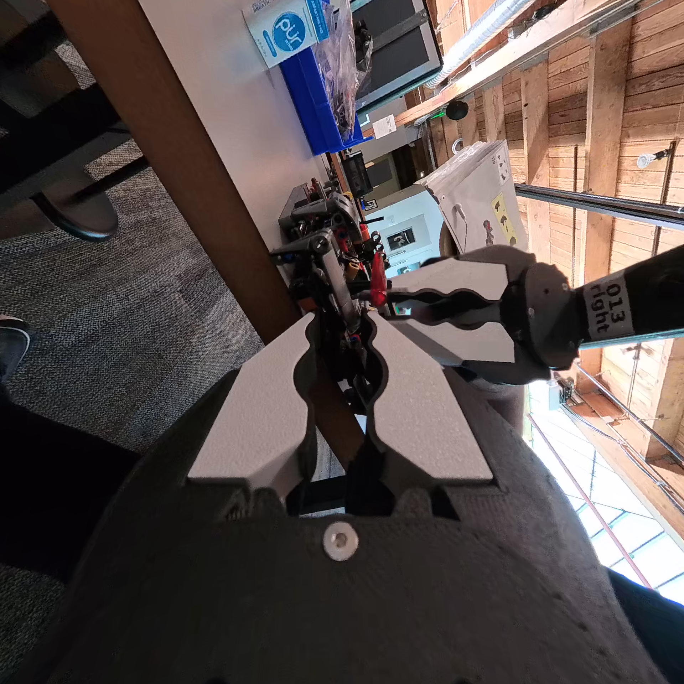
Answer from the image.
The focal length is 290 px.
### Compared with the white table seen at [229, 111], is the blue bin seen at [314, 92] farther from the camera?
Yes.

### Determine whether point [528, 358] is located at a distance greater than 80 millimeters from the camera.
Yes.

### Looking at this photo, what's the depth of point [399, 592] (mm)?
Roughly 43 millimeters.

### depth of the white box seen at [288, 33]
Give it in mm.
Roughly 292 millimeters.

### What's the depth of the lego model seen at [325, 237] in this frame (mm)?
Roughly 126 millimeters.

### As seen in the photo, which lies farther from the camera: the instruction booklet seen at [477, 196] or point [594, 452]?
Point [594, 452].

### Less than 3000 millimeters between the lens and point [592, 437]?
No.

